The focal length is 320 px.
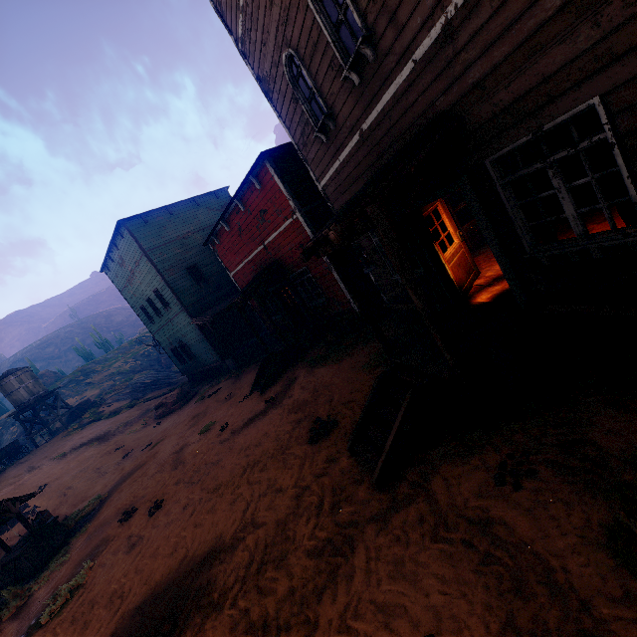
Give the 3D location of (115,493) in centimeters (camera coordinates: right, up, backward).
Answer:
(-769, -663, -1209)

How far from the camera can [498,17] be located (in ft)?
11.0

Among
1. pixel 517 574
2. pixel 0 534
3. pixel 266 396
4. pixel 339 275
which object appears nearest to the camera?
pixel 517 574

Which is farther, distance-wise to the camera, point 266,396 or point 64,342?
point 64,342

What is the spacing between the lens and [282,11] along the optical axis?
6.14 metres

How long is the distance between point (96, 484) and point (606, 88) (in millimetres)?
20526

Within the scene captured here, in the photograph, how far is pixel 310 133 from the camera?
7926mm

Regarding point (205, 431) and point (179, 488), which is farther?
point (205, 431)

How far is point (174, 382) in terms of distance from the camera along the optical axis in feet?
106

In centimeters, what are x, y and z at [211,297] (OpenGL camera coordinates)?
(-706, 141, -2102)

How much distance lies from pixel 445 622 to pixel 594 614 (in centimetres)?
123

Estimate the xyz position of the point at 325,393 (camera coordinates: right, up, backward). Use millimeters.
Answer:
(205, -2061, -8734)

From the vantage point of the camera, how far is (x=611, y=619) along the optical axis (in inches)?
97.0

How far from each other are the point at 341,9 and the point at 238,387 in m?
14.2

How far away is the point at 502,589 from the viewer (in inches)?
118

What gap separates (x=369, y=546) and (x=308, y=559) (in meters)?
0.99

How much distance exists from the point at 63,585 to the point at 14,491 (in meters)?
15.5

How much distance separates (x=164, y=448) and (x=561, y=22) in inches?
635

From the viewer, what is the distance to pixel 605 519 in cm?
302

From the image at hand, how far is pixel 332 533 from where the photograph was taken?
465 centimetres

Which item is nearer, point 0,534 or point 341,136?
point 341,136

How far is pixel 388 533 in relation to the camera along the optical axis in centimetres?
417

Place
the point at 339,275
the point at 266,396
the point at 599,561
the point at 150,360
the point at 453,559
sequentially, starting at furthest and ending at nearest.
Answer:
the point at 150,360 → the point at 266,396 → the point at 339,275 → the point at 453,559 → the point at 599,561
